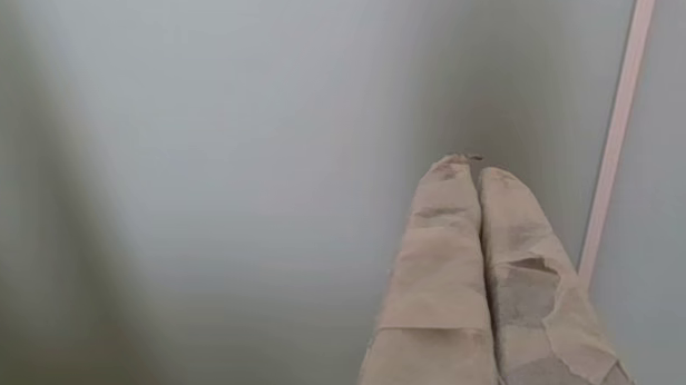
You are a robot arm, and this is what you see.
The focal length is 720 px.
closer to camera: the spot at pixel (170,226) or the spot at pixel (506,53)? the spot at pixel (506,53)
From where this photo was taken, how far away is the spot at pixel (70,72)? 52.1 centimetres
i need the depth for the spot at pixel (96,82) 52.3 centimetres
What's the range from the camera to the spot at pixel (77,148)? 56.0 centimetres
